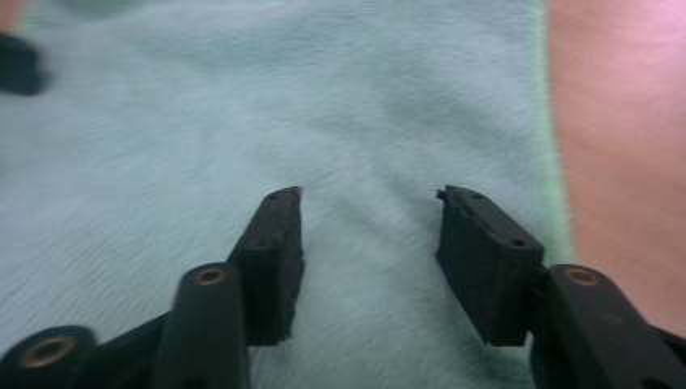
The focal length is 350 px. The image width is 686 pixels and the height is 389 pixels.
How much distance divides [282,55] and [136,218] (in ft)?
0.274

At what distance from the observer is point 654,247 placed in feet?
0.339

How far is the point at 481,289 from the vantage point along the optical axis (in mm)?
72

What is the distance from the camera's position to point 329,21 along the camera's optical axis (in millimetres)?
143

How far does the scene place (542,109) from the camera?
5.03 inches

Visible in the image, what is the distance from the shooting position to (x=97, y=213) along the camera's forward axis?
108 mm

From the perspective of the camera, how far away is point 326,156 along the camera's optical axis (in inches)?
4.41

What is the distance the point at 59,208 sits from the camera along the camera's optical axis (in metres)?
0.112

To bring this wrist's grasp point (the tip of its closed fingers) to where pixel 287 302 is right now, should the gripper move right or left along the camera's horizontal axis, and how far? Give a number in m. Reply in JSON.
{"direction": "left", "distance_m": 0.021}

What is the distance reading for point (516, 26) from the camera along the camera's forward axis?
14.2 cm

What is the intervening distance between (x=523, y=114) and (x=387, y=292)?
7.2 cm

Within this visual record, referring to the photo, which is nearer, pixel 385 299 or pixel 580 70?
pixel 385 299

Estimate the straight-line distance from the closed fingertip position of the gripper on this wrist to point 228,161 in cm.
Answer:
5.0

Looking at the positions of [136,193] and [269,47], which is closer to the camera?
[136,193]

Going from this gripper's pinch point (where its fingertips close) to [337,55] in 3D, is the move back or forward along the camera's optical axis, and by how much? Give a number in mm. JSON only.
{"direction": "forward", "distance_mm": 23}

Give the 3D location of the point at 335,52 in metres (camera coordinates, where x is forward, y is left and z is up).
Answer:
(0.136, 0.003, 0.055)

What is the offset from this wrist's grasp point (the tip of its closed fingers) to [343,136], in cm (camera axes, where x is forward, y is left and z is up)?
(0.3, 0.8, 2.5)

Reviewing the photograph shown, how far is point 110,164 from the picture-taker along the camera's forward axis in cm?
12.7

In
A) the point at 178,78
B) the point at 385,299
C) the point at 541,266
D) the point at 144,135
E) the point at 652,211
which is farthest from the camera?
the point at 178,78

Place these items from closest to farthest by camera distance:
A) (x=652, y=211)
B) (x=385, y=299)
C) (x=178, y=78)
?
(x=385, y=299), (x=652, y=211), (x=178, y=78)

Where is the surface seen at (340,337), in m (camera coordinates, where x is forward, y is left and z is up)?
(0.083, 0.000, -0.034)

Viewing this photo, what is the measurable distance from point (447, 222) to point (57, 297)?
0.339 ft

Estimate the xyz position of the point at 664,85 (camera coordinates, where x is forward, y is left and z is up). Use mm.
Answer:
(130, -119, 40)

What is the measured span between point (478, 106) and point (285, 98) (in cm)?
6.8

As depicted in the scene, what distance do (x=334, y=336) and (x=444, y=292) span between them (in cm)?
2.9

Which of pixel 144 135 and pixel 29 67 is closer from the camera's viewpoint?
pixel 144 135

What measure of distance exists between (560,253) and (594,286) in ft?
0.152
